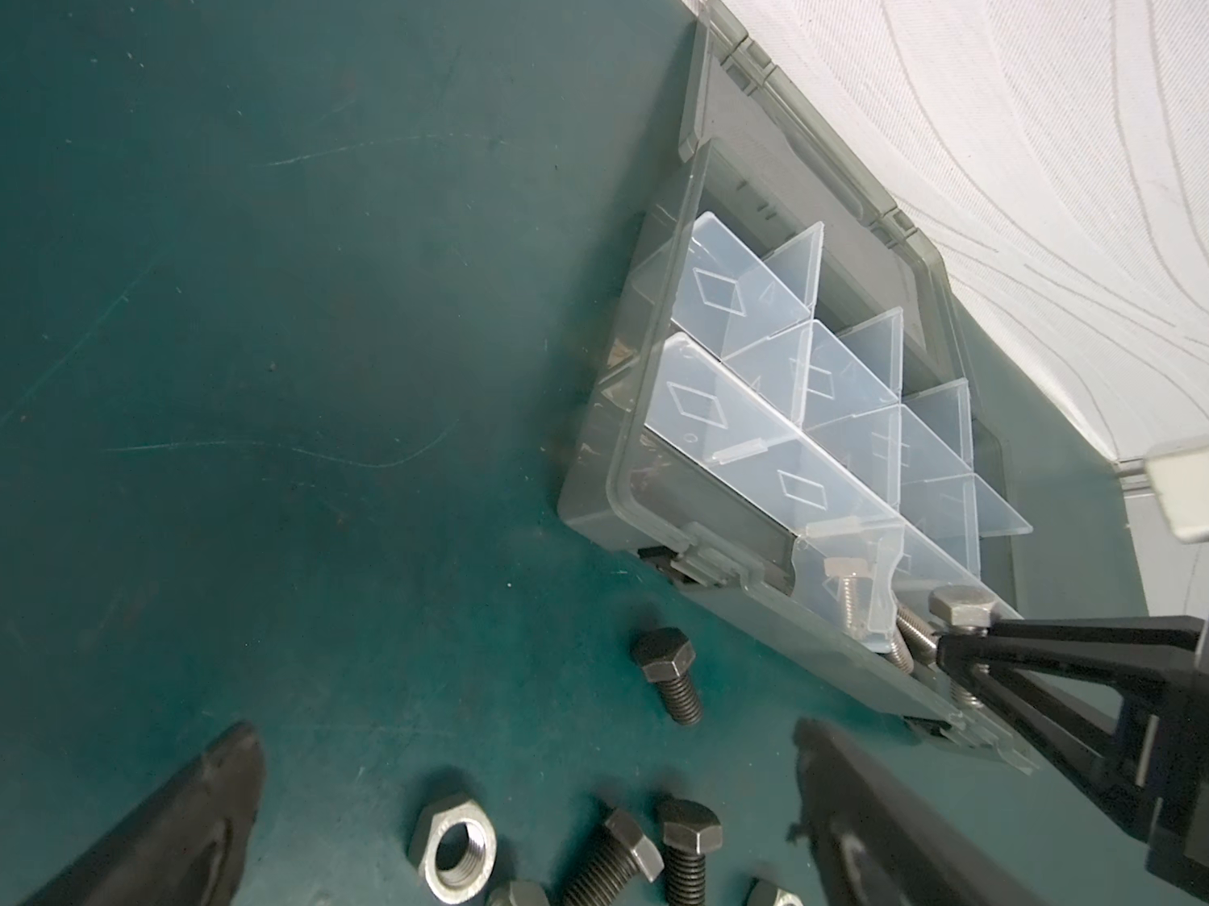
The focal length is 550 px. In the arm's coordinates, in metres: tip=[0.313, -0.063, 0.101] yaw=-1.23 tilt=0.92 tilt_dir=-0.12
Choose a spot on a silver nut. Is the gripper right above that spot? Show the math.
Silver nut: pixel (452, 885)
Going straight down, the gripper lands at: (369, 712)
Error right in the image ≈ 0.027 m
Error up in the image ≈ -0.044 m
Image right, in the arm's axes = (cos(yaw), sin(yaw)) = (cos(-1.23), sin(-1.23)) = (0.334, -0.942)
Image up, in the arm's axes = (-sin(yaw), cos(yaw)) = (0.942, 0.334)
Move = error right × image right + error up × image up = 0.027 × (0.334, -0.942) + (-0.044) × (0.942, 0.334) = (-0.032, -0.040) m
New position = tip + move = (0.313, -0.063) + (-0.032, -0.040) = (0.281, -0.103) m
Length of the move = √((-0.032)² + (-0.040)²) = 0.051 m
Lined up (within 0.02 m)? 0.051 ≥ 0.02, so no
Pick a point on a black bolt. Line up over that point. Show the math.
Black bolt: pixel (662, 650)
Going straight down, the gripper lands at: (369, 712)
Error right in the image ≈ 0.110 m
Error up in the image ≈ 0.016 m
Image right, in the arm's axes = (cos(yaw), sin(yaw)) = (cos(-1.23), sin(-1.23)) = (0.334, -0.942)
Image up, in the arm's axes = (-sin(yaw), cos(yaw)) = (0.942, 0.334)
Move = error right × image right + error up × image up = 0.110 × (0.334, -0.942) + 0.016 × (0.942, 0.334) = (0.052, -0.098) m
New position = tip + move = (0.313, -0.063) + (0.052, -0.098) = (0.365, -0.161) m
Length of the move = √(0.052² + (-0.098)²) = 0.111 m
Lined up already (within 0.02 m)? 0.111 ≥ 0.02, so no
